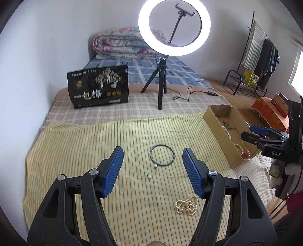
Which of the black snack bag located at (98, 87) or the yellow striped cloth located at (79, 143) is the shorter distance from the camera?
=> The yellow striped cloth.
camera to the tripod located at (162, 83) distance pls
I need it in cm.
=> 44.3 cm.
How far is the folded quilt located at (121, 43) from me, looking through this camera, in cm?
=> 89.6 cm.
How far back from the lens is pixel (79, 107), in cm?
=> 39.7 cm.
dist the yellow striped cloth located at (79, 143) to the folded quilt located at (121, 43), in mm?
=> 988 mm.
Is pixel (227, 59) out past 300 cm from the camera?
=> No.
